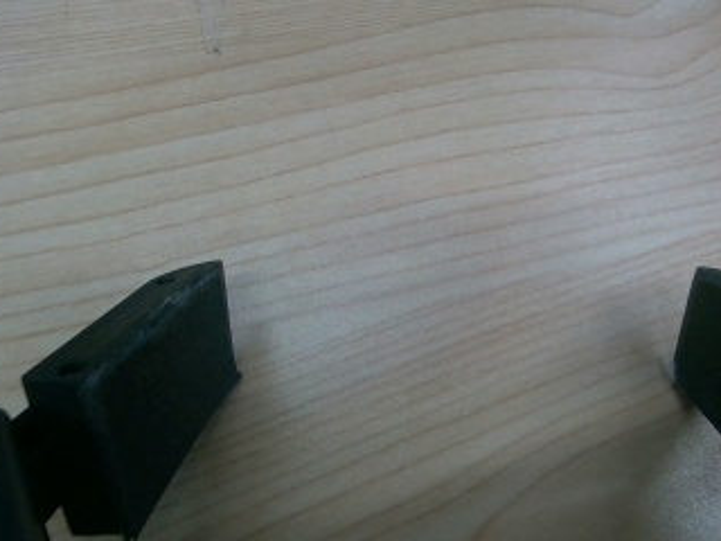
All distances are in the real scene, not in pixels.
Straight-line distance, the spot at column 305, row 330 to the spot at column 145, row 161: 6.1cm.
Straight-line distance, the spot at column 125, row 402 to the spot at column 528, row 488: 6.8cm.
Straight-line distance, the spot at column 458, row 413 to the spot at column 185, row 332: 5.1cm.
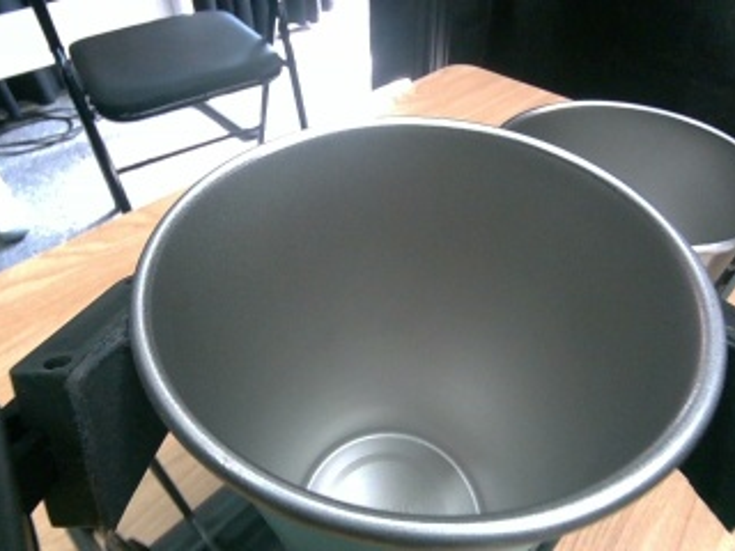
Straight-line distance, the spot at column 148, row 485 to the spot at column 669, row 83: 127.1cm.
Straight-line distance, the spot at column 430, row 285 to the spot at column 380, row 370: 2.9cm.
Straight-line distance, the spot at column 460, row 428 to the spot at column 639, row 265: 6.8cm.
